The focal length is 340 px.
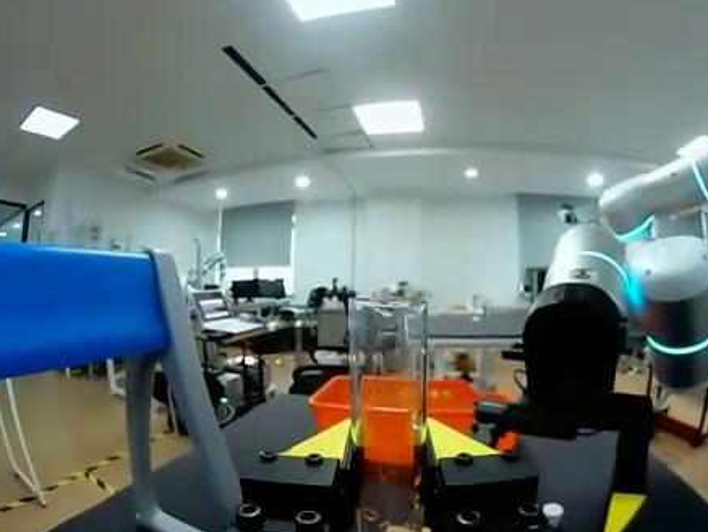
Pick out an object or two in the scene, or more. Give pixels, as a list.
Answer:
- test tube (389, 360)

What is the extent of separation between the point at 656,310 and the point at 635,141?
3950 millimetres

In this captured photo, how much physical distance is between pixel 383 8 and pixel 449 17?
407mm

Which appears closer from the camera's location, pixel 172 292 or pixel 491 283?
pixel 172 292

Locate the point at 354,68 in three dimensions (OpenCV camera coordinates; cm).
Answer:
(-3.2, -150.1, 231.7)

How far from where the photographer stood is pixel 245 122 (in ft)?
10.125

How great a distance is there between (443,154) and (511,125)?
939 millimetres

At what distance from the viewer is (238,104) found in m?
2.739

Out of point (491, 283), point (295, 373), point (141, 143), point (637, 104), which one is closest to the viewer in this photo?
point (295, 373)

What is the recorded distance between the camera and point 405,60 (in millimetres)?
2184

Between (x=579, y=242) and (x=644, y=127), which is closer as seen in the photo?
(x=579, y=242)

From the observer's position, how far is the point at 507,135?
3.230 metres

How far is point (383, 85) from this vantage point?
8.323 feet

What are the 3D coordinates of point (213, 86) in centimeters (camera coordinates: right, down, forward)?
(-118.1, -148.2, 239.4)

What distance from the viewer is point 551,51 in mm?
1767

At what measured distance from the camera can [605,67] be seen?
1729mm

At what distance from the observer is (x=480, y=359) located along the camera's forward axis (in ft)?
10.433

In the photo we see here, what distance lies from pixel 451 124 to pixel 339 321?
8.019ft
